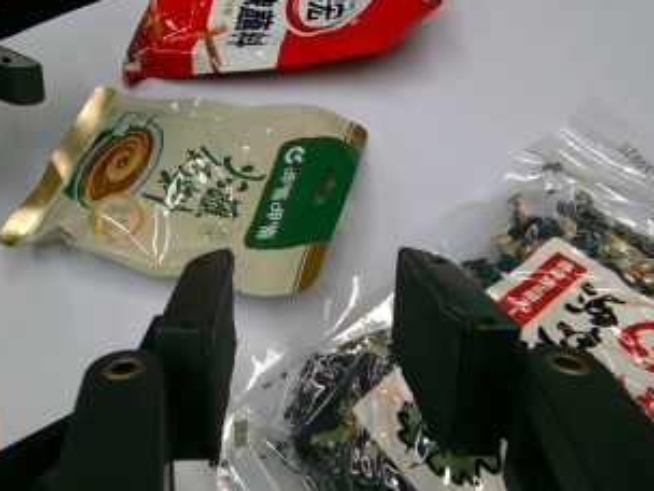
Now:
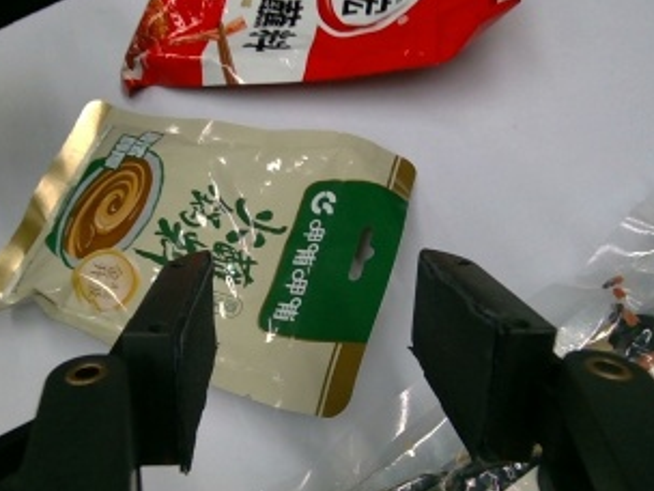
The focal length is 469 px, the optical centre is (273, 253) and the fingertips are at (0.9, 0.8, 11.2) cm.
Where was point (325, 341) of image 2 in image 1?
[298, 245]
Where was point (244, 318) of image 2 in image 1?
[233, 241]
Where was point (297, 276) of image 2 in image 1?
[275, 207]
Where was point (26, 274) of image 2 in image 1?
[49, 216]
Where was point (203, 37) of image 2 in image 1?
[192, 37]
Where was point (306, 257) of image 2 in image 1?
[281, 193]
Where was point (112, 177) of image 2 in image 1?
[120, 142]
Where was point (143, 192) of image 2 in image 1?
[146, 152]
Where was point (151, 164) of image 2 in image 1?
[152, 132]
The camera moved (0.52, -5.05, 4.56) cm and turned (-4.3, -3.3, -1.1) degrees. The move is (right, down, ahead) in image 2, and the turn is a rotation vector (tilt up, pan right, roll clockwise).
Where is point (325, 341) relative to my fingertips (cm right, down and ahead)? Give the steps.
Same point in image 1: (298, 245)
Lens distortion: small
With the camera's turn undone = (298, 245) rotated by (4.3, 3.3, 1.1) degrees = (326, 210)
Disparity in y = 210 - 341 = -131 px
Pixels from centre = 210 - 253 = -43 px
Depth = (focal length * move down - pixels from centre * move ahead) / disparity = (469 * (-5.05) - (-43) * 4.56) / (-131) = (-2368.45 - (-196.08)) / (-131) = -2172.37 / (-131) = 16.6 cm
Right of the camera = (x - centre x) * depth / focal length = (325 - 273) * 16.6 / 469 = 1.8 cm
Down from the camera = (y - centre y) * depth / focal length = (341 - 253) * 16.6 / 469 = 3.1 cm
From the fingertips = (right, down, depth) - fingertips = (1.8, 3.1, 16.6) - (0.9, 0.8, 11.2) = (0.9, 2.3, 5.4) cm
Would closing now pinch that exact spot? no
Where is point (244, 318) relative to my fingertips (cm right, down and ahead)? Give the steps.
Same point in image 1: (233, 241)
Lens distortion: small
With the camera's turn undone = (233, 241) rotated by (4.3, 3.3, 1.1) degrees = (261, 205)
Disparity in y = 205 - 318 = -113 px
Pixels from centre = 205 - 253 = -48 px
Depth = (focal length * move down - pixels from centre * move ahead) / disparity = (469 * (-5.05) - (-48) * 4.56) / (-113) = (-2368.45 - (-218.88)) / (-113) = -2149.57 / (-113) = 19.0 cm
Right of the camera = (x - centre x) * depth / focal length = (244 - 273) * 19.0 / 469 = -1.2 cm
Down from the camera = (y - centre y) * depth / focal length = (318 - 253) * 19.0 / 469 = 2.6 cm
From the fingertips = (right, down, depth) - fingertips = (-1.2, 2.6, 19.0) - (0.9, 0.8, 11.2) = (-2.1, 1.8, 7.8) cm
Would closing now pinch that exact spot? no
